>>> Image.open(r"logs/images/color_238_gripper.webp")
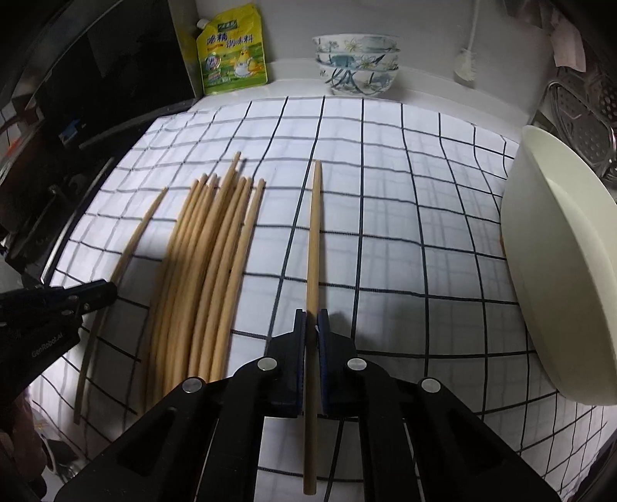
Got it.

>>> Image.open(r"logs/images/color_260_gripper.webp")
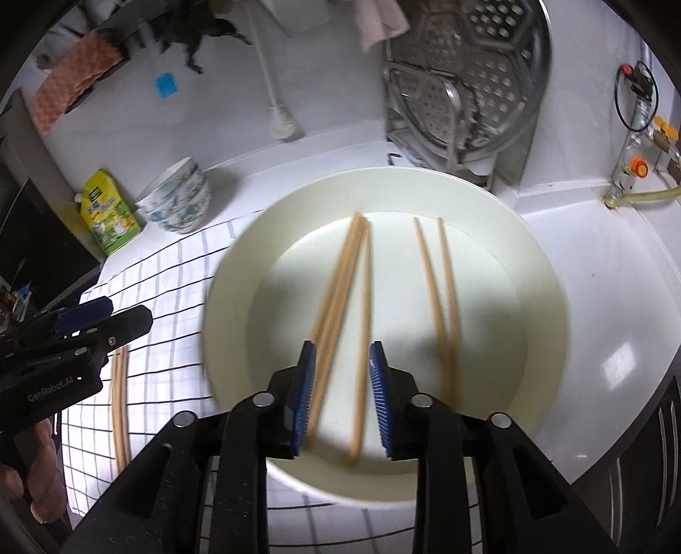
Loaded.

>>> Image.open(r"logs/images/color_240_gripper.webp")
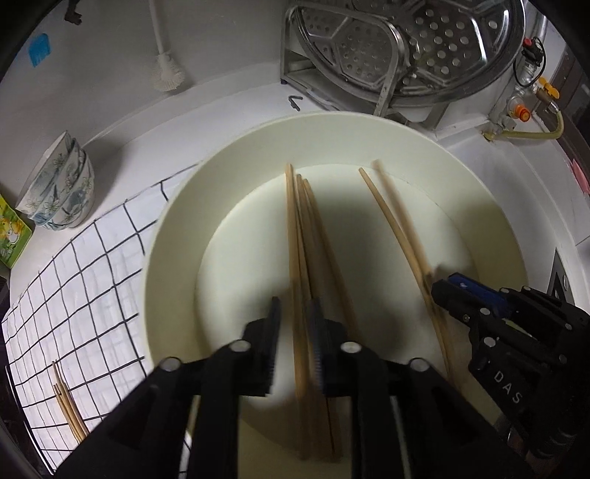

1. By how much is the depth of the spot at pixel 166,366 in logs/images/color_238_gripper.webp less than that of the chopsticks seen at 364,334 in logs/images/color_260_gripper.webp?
10 cm.
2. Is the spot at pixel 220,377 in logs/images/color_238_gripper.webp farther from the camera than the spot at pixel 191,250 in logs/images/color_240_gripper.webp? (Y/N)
N.
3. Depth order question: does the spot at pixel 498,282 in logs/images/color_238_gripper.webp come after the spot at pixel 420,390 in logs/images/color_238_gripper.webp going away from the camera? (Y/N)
Y.
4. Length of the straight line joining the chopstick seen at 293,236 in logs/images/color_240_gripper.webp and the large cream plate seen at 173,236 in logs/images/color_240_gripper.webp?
9 cm.
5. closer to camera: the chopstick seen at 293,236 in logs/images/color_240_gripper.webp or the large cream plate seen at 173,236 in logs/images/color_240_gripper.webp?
The large cream plate.
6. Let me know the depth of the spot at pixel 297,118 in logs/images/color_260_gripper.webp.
39 cm.
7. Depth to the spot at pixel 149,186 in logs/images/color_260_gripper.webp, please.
34 cm.
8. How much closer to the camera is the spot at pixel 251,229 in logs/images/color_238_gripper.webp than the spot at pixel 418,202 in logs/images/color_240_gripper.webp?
4 cm.
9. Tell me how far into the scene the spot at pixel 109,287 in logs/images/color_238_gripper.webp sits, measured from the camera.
14 cm.
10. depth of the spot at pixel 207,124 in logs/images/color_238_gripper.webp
25 cm.
